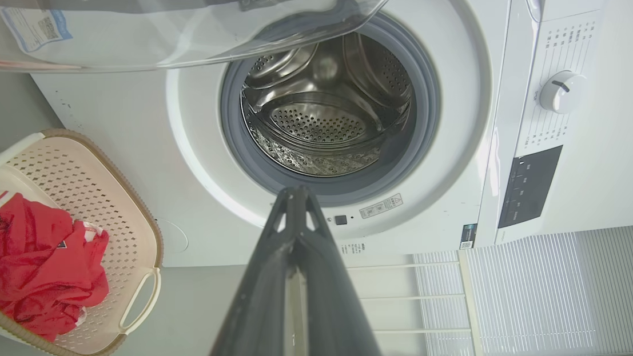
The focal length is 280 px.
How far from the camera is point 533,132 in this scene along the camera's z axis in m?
0.450

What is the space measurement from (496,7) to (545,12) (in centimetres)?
6.6

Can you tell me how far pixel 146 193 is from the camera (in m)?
0.546

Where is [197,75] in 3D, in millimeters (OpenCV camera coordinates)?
(-187, -162, 431)

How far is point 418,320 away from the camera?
1518mm

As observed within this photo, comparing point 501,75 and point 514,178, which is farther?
point 514,178

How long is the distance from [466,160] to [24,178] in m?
0.712

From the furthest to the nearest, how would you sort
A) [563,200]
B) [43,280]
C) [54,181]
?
[563,200] > [54,181] > [43,280]

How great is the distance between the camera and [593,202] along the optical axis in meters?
0.554

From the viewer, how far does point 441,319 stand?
58.47 inches

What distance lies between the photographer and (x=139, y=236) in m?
0.516

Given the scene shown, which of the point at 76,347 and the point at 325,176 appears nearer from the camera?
the point at 76,347

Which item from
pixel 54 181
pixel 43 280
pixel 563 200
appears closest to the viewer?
pixel 43 280

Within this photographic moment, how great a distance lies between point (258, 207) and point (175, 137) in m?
0.204

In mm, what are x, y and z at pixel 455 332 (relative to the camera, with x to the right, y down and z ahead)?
(705, 787, 1444)

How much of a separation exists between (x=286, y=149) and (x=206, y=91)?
0.184 meters

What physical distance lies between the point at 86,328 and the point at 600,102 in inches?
34.65

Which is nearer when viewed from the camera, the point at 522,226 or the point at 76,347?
the point at 76,347

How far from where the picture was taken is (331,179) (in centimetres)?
57.1

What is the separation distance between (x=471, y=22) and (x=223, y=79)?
356 mm

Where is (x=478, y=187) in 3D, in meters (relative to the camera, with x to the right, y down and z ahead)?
(0.281, 0.017, 0.500)

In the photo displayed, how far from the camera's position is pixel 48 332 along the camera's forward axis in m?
0.357

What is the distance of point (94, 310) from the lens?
0.438 meters
